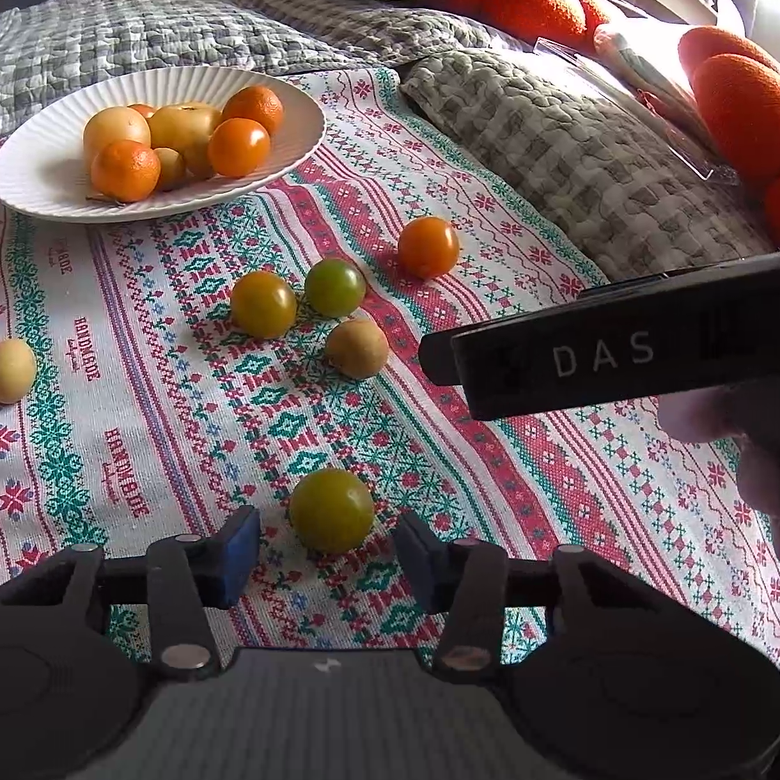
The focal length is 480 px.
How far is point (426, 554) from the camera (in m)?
0.109
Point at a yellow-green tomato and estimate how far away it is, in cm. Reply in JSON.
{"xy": [263, 304], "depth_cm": 20.0}
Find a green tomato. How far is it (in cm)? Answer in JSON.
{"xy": [334, 287], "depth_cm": 21.1}
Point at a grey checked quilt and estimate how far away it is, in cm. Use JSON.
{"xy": [597, 150], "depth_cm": 27.5}
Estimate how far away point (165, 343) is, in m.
0.206
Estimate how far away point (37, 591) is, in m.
0.077
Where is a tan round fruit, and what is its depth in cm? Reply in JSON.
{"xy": [357, 349], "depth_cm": 19.1}
